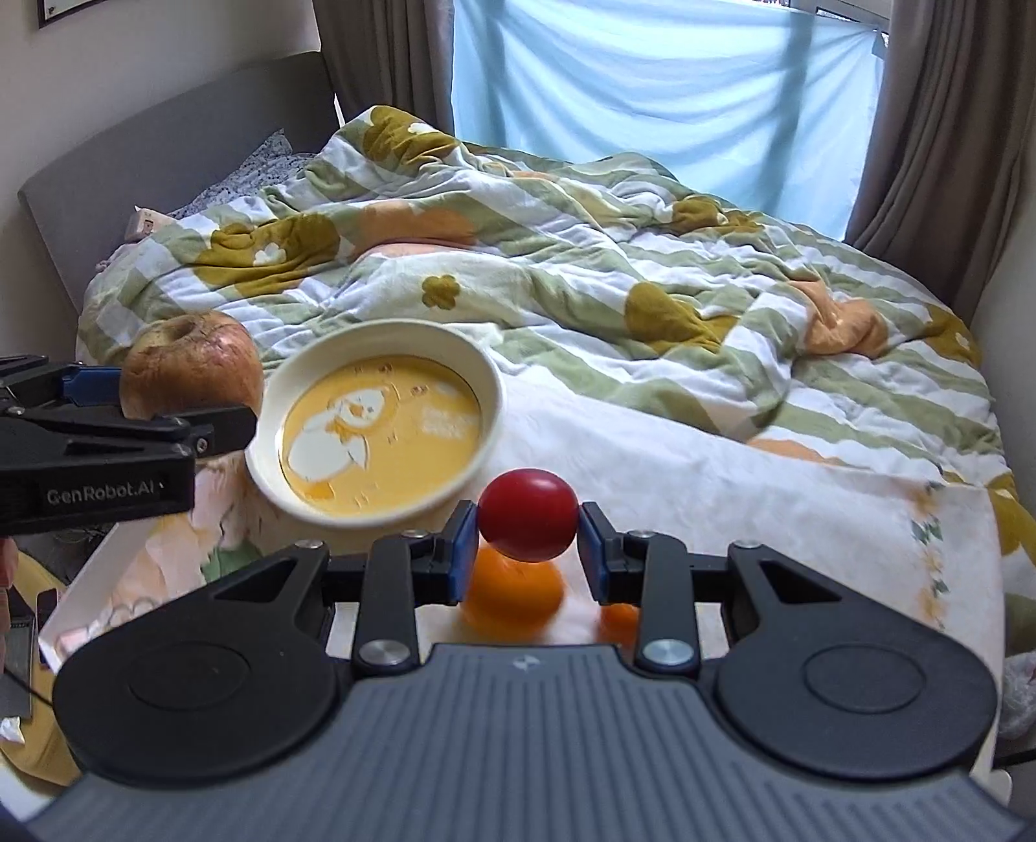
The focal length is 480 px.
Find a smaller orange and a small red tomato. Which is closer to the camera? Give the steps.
Smaller orange: pixel (616, 614), depth ≈ 23.6 cm
Small red tomato: pixel (528, 514), depth ≈ 12.5 cm
Depths: 12.5 < 23.6
Closer to the camera: small red tomato
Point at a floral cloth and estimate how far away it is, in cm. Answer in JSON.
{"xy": [777, 491], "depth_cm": 31.5}
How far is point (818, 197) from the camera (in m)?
1.150
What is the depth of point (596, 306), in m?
0.718
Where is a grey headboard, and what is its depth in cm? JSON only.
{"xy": [162, 174], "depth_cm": 86.6}
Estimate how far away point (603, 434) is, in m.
0.354
